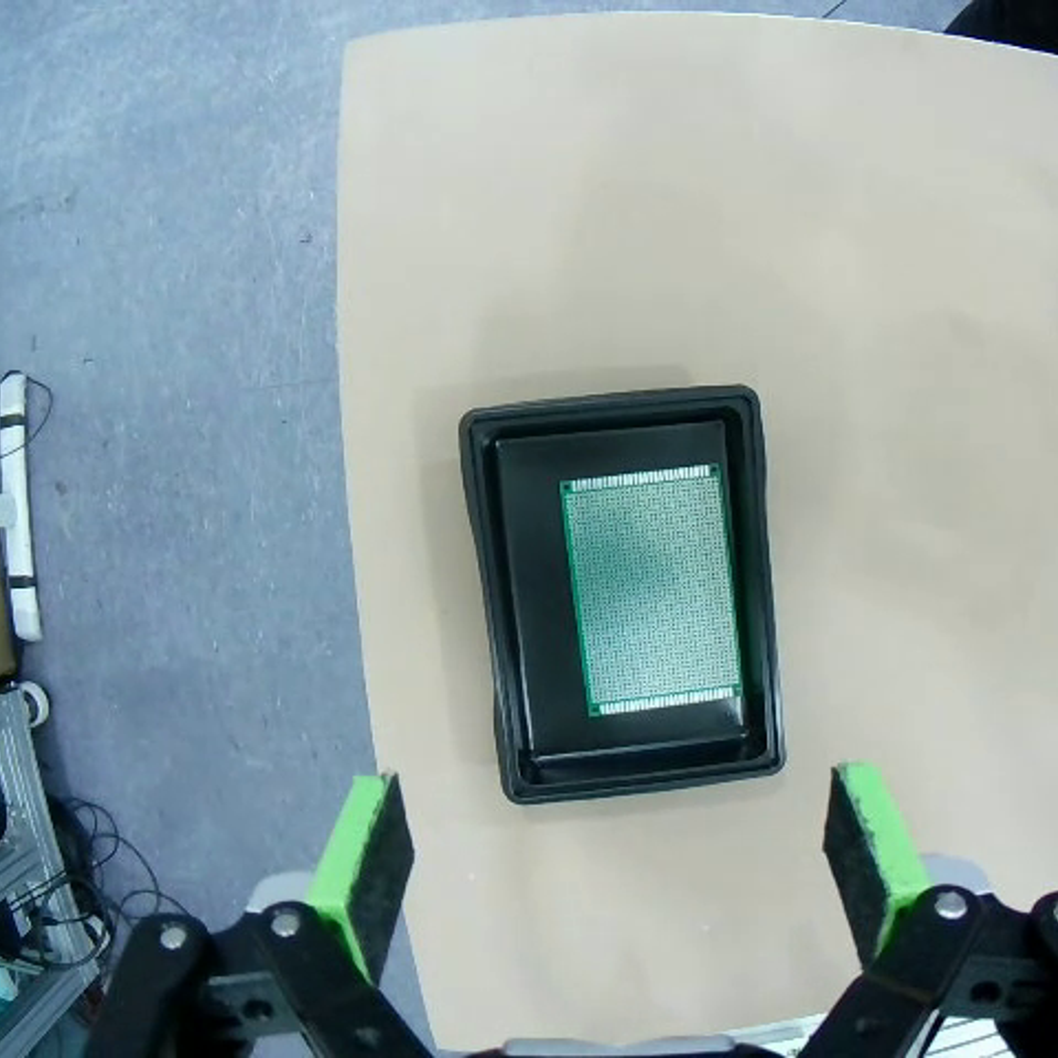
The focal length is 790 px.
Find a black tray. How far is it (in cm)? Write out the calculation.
Pixel: (569, 739)
Opposite edges: (606, 395), (645, 787)
Apparent size = √((645 − 606)² + (787 − 395)²) = 394 px
True size ≈ 18.9 cm
Depth = focal length × true size ÷ apparent size = 790 × 18.9 ÷ 394 = 37.9 cm
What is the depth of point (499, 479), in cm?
37.9
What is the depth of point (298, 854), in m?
1.295
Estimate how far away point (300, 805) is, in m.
1.287
